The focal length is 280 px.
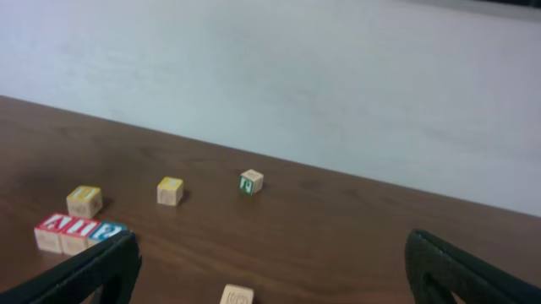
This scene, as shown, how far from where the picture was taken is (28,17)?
2.159 ft

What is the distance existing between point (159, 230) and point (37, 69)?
0.645m

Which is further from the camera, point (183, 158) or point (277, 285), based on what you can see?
point (183, 158)

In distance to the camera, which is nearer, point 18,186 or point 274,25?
point 18,186

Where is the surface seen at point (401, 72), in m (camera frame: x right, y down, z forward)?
(0.265, -0.157, 0.544)

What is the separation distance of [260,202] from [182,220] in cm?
13.4

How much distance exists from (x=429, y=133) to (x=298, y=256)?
0.402 m

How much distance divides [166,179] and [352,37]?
43.7 centimetres

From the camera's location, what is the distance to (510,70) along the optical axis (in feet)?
1.665

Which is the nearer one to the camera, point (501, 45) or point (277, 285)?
point (277, 285)

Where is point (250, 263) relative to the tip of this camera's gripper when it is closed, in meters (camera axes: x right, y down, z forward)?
(-0.022, 0.108, 0.251)

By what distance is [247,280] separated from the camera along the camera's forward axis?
0.321 metres

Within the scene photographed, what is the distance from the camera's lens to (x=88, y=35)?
2.113ft

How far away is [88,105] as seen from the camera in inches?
27.97

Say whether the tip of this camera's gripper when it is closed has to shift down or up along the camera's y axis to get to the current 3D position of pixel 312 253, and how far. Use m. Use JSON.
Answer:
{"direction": "down", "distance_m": 0.108}

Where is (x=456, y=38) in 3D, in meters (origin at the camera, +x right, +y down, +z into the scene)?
(0.351, -0.210, 0.507)

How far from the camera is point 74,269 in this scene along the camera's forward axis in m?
0.070

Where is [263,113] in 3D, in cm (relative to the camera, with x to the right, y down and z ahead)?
(-1.0, -8.5, 62.7)

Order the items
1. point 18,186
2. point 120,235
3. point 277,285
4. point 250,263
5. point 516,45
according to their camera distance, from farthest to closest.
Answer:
point 516,45 → point 18,186 → point 250,263 → point 277,285 → point 120,235

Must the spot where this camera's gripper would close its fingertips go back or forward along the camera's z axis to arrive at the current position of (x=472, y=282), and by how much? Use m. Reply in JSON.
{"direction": "back", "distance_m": 0.033}

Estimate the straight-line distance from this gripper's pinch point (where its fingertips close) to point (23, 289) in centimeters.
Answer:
6.4

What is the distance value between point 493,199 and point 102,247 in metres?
0.751

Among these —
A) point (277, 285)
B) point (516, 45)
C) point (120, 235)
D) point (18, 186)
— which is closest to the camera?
point (120, 235)

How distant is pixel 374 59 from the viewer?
545mm

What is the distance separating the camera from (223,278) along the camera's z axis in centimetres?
32.0

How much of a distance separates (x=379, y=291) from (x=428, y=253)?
31.3cm

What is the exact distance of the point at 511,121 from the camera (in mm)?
535
